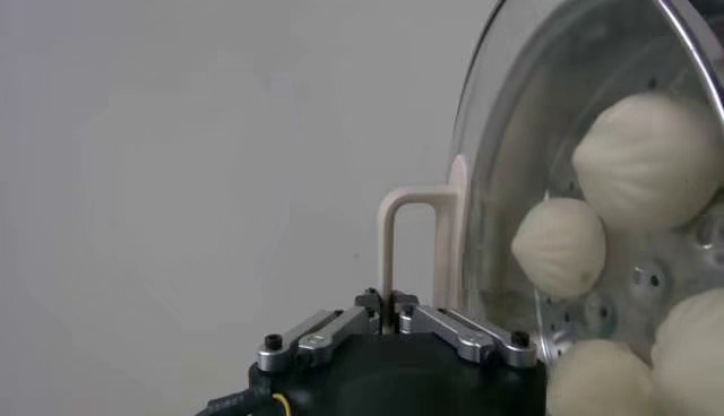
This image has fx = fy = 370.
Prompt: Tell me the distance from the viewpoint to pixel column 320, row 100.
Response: The camera is 49.4 cm from pixel column 320, row 100.

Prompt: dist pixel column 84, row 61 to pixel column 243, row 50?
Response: Close to 21.2 cm.

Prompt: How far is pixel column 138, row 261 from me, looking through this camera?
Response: I'd estimate 51.7 cm.

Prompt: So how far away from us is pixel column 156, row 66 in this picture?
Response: About 48.4 cm from the camera.

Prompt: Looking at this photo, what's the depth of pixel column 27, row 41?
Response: That's 47.8 cm.

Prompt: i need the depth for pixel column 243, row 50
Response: I'd say 48.2 cm.

